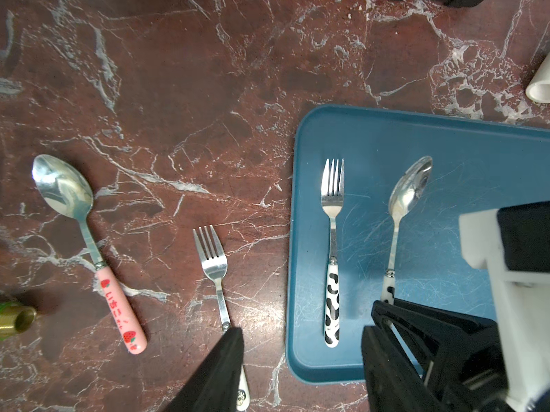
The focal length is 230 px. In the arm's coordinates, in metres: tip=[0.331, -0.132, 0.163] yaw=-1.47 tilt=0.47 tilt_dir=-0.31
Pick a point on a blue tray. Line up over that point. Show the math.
Blue tray: pixel (498, 165)
Where the gripper would land: (274, 251)
Gap right in the image ~ 0.261 m
Gap up in the image ~ 0.087 m
Image right, in the arm's axes = (cos(yaw), sin(yaw)) = (cos(-1.47), sin(-1.47)) = (0.101, -0.995)
Image up, in the arm's axes = (-sin(yaw), cos(yaw)) = (0.995, 0.101)
Move = gap right * image right + gap up * image up = 0.261 * (0.101, -0.995) + 0.087 * (0.995, 0.101) = (0.113, -0.251) m
Target = tip + move = (0.331, -0.132) + (0.113, -0.251) = (0.444, -0.383) m
Length of the move = sqrt(0.113**2 + (-0.251)**2) = 0.275 m
Lined up before moving (within 0.02 m)? 0.275 >= 0.02, so no
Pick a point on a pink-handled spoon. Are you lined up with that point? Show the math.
Pink-handled spoon: pixel (63, 186)
Where the gripper would land: (274, 251)
Gap right in the image ~ -0.173 m
Gap up in the image ~ 0.062 m
Image right, in the arm's axes = (cos(yaw), sin(yaw)) = (cos(-1.47), sin(-1.47)) = (0.101, -0.995)
Image up, in the arm's axes = (-sin(yaw), cos(yaw)) = (0.995, 0.101)
Move = gap right * image right + gap up * image up = -0.173 * (0.101, -0.995) + 0.062 * (0.995, 0.101) = (0.044, 0.178) m
Target = tip + move = (0.331, -0.132) + (0.044, 0.178) = (0.375, 0.046) m
Length of the move = sqrt(0.044**2 + 0.178**2) = 0.183 m
Lined up (within 0.02 m)? 0.183 >= 0.02, so no
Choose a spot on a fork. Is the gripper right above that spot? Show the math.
Fork: pixel (333, 173)
Where the gripper would land: (274, 251)
Gap right in the image ~ 0.059 m
Gap up in the image ~ 0.074 m
Image right, in the arm's axes = (cos(yaw), sin(yaw)) = (cos(-1.47), sin(-1.47)) = (0.101, -0.995)
Image up, in the arm's axes = (-sin(yaw), cos(yaw)) = (0.995, 0.101)
Move = gap right * image right + gap up * image up = 0.059 * (0.101, -0.995) + 0.074 * (0.995, 0.101) = (0.080, -0.051) m
Target = tip + move = (0.331, -0.132) + (0.080, -0.051) = (0.411, -0.183) m
Length of the move = sqrt(0.080**2 + (-0.051)**2) = 0.095 m
Lined up (within 0.02 m)? 0.095 >= 0.02, so no
